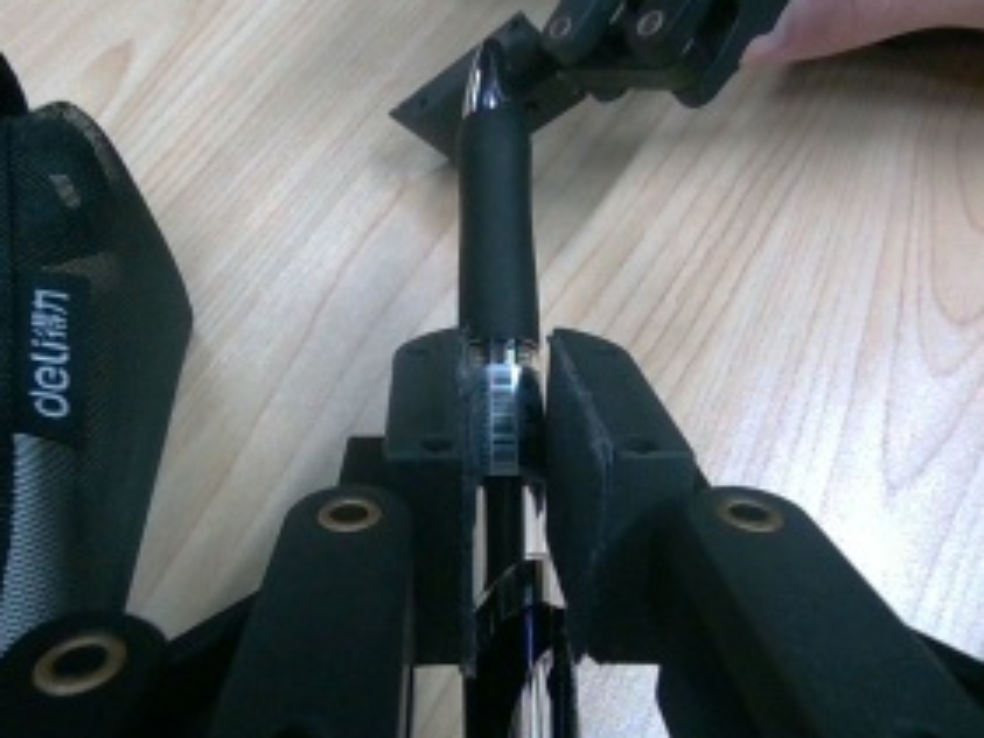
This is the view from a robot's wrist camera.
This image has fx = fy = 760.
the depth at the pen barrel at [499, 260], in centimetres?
11.0cm
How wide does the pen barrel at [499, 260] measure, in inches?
0.4in
